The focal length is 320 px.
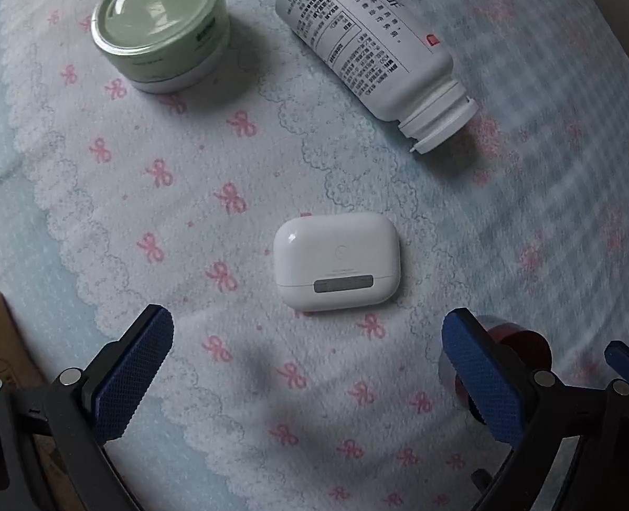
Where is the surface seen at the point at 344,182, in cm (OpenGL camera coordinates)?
(1.5, 3.5, -15.3)

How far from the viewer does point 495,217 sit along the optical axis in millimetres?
160

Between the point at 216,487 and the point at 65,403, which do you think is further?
the point at 216,487

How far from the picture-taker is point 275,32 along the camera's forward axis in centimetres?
14.4

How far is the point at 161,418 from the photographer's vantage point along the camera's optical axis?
0.503 ft

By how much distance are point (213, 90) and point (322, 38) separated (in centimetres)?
6.2

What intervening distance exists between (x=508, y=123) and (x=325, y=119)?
113mm

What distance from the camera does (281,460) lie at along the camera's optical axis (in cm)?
15.9

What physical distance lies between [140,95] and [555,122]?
0.843 ft

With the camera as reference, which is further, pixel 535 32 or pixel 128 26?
pixel 535 32

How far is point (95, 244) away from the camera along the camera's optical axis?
0.467 feet

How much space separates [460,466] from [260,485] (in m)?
0.128

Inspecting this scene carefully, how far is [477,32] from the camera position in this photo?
15.0cm

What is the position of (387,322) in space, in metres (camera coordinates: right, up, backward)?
(0.037, -0.035, -0.160)

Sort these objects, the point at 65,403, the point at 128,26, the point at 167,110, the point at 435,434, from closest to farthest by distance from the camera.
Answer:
the point at 65,403
the point at 128,26
the point at 167,110
the point at 435,434

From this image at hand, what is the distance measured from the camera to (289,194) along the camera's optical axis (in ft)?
0.495

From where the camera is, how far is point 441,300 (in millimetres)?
162

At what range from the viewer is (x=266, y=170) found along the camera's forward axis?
149 millimetres

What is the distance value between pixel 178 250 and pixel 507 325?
6.59 inches

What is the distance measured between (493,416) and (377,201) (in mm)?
112

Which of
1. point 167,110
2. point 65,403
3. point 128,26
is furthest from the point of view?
point 167,110

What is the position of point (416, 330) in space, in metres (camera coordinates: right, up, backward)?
(0.053, -0.040, -0.162)

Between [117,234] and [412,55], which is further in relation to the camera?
[117,234]
